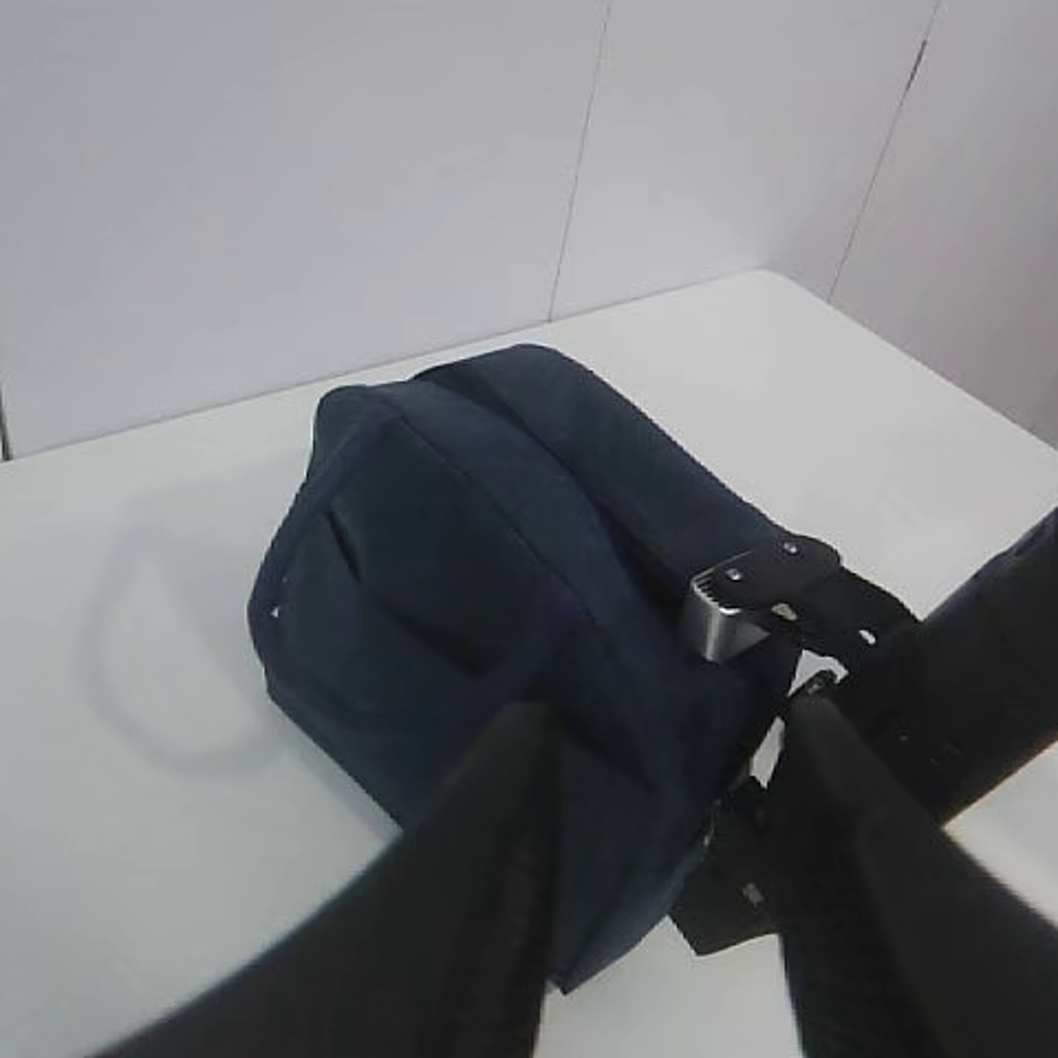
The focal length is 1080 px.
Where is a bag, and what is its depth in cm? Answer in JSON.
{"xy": [494, 538], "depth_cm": 39.2}
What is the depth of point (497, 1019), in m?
0.08
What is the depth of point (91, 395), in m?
0.61
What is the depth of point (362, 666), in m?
0.44
